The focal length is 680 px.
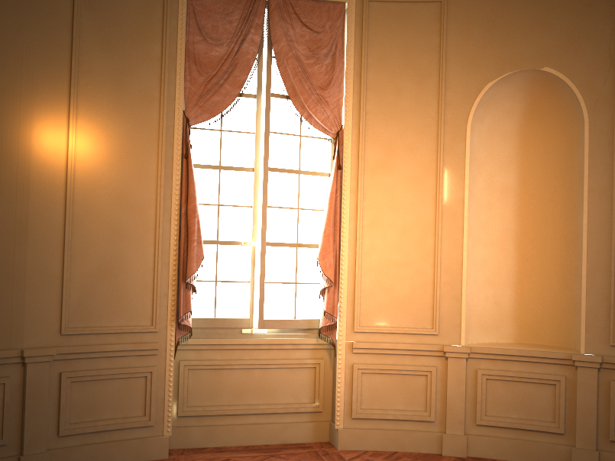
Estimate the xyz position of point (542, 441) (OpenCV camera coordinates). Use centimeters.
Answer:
(184, 166, 515)

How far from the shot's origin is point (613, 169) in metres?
4.99

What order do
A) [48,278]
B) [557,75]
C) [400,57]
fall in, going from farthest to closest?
[400,57]
[557,75]
[48,278]

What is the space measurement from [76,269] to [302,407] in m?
2.17

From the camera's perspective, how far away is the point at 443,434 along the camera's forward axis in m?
5.37

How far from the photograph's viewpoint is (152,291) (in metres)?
5.24

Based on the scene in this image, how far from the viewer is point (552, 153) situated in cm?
566

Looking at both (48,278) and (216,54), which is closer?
(48,278)

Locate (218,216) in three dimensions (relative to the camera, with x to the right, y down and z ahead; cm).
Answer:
(-73, -12, 568)

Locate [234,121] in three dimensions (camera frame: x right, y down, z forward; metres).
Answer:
(-0.60, -0.91, 5.75)

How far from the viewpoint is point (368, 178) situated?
5.64 m

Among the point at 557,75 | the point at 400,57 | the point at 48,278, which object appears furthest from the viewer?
the point at 400,57

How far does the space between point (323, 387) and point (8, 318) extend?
253 cm

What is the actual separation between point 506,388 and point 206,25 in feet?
12.3

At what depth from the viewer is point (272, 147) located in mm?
5701

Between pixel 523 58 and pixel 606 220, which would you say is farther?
pixel 523 58

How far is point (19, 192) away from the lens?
473 centimetres

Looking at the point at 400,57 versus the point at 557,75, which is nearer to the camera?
the point at 557,75

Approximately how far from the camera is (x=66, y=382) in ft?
16.0

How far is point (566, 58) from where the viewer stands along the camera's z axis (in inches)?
207

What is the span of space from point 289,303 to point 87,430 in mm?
1814

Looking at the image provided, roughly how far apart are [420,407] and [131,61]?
139 inches

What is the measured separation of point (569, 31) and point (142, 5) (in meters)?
3.31
